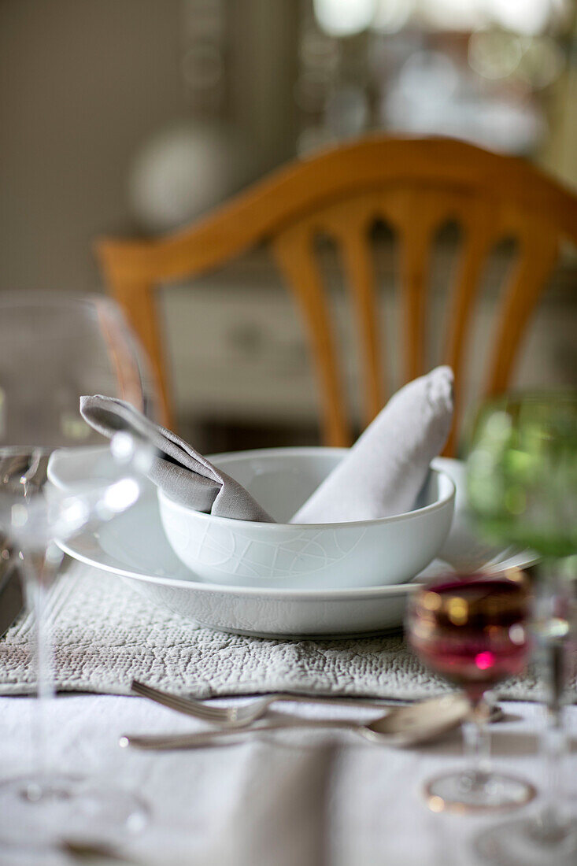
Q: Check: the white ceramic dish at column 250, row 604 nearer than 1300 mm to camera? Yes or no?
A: Yes.
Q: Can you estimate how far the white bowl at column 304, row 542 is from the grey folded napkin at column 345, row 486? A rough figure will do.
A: About 86 mm.
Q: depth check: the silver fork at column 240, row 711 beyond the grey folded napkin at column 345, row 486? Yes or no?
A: No.
